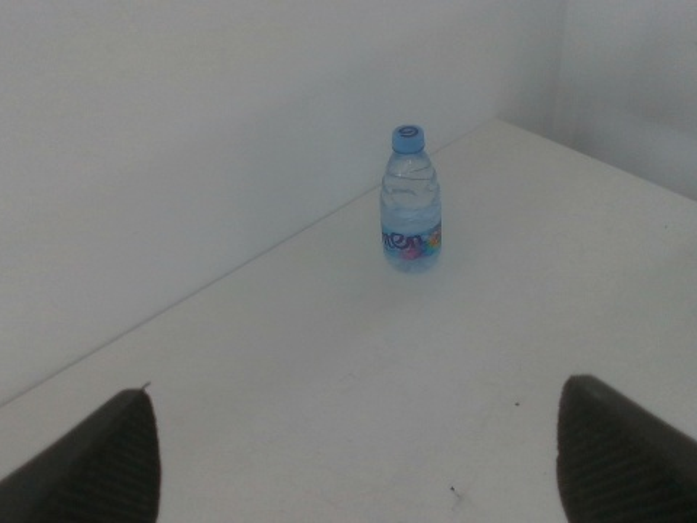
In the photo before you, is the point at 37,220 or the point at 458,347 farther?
the point at 458,347

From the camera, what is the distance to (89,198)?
1.980 feet

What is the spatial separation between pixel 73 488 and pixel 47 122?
0.524 meters

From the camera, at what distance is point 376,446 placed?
0.577m

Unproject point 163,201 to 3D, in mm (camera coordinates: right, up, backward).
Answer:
(-186, 61, -659)

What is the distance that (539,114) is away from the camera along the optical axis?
1.020 metres

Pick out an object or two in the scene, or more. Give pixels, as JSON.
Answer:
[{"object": "water bottle", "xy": [410, 199]}]

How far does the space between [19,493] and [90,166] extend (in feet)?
1.813

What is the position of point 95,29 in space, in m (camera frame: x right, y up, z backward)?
(-0.203, 0.186, -0.527)

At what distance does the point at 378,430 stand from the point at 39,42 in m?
0.423

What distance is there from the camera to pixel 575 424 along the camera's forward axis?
0.364 ft

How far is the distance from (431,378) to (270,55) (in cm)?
35.2

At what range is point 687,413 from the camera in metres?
0.568

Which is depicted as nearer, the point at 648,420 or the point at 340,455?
the point at 648,420

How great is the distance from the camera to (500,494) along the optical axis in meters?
0.531

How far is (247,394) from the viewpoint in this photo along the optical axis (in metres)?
0.637

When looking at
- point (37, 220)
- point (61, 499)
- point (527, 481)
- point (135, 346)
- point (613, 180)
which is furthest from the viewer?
point (613, 180)

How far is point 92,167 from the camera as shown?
0.590 metres
